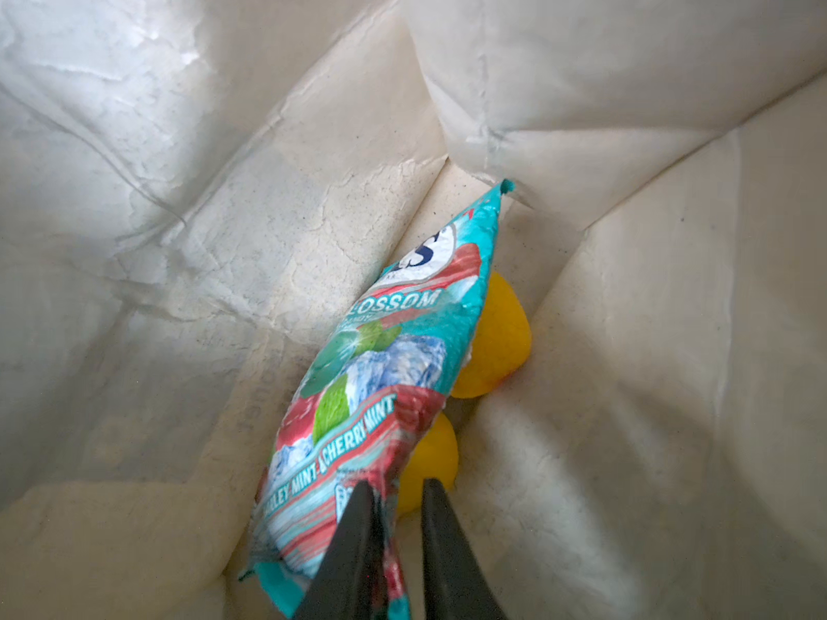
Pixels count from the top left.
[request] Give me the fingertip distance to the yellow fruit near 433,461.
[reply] 92 mm away.
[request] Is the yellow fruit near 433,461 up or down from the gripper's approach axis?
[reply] Move the gripper down.
